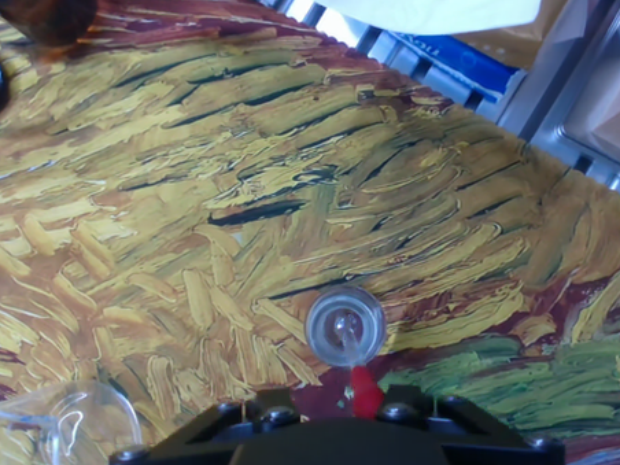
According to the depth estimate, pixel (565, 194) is 38 cm from the camera.
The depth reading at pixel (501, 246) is 38 cm.
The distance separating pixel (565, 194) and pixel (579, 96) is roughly 6 cm.
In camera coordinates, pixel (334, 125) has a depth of 40 cm.
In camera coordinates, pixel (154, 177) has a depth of 41 cm.
